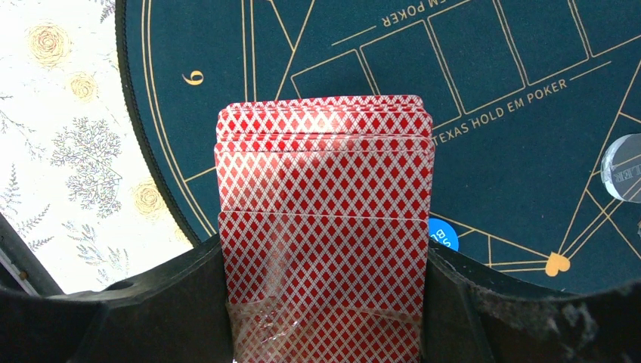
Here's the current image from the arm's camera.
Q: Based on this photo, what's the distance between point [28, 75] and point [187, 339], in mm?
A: 305 millimeters.
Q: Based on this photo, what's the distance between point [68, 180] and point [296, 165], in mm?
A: 271 millimeters.
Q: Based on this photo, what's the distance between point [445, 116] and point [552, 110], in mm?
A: 99 millimeters.
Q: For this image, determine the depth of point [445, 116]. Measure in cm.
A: 28.4 centimeters.
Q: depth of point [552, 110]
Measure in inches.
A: 11.4 inches.
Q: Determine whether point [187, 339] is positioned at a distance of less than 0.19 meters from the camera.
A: Yep.
